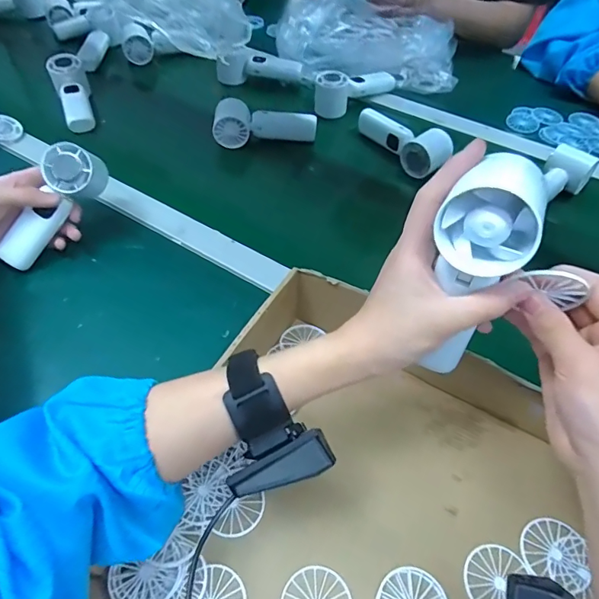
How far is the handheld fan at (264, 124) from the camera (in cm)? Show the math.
Edges: (213, 120), (314, 140)
Real size ~ 16.1 cm
Size in the image = sqrt((314 - 213)**2 + (140 - 120)**2) = 103 px
Focal length ~ 450 px
Distance = focal length * real size / size in the image = 450 * 16.1 / 103 = 70.3 cm
